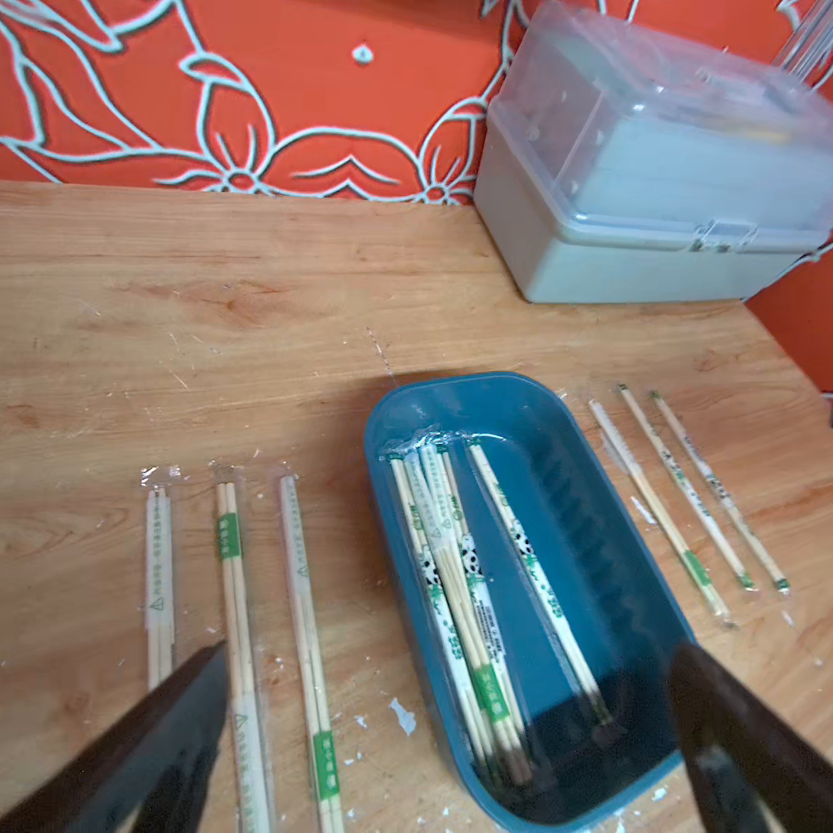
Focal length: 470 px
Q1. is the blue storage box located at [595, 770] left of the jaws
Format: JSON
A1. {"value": false}

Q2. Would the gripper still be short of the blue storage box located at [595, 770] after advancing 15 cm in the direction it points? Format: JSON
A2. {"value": false}

